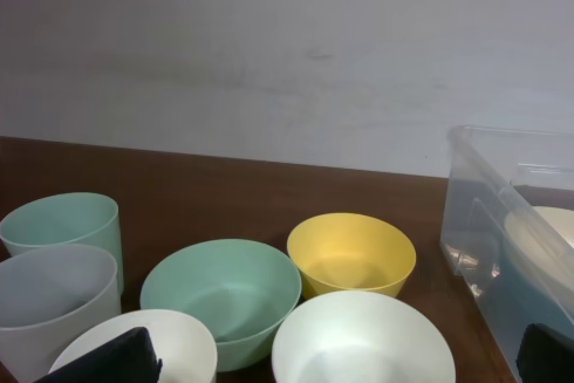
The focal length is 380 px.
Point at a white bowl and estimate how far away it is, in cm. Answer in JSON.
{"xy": [366, 367], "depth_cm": 28.7}
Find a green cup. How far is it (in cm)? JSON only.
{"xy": [63, 218], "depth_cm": 30.8}
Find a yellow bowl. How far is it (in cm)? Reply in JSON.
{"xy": [353, 253], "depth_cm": 41.0}
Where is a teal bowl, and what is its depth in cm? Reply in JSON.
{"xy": [227, 281], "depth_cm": 34.8}
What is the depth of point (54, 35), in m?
0.54
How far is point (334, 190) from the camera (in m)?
0.55
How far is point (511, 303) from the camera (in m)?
0.29
